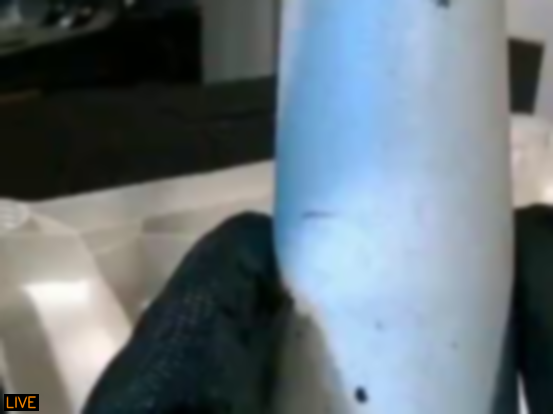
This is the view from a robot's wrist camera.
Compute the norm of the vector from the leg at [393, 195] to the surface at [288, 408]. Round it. 3 centimeters.
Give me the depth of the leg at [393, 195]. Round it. 8 centimeters.
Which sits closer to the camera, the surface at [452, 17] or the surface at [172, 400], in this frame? The surface at [172, 400].
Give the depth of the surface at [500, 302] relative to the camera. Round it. 8 centimeters.
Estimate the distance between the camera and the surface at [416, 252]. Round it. 8 centimeters.
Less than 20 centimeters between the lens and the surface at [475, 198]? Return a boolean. True
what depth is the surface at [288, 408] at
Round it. 8 centimeters.
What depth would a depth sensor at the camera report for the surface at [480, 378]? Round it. 8 centimeters.
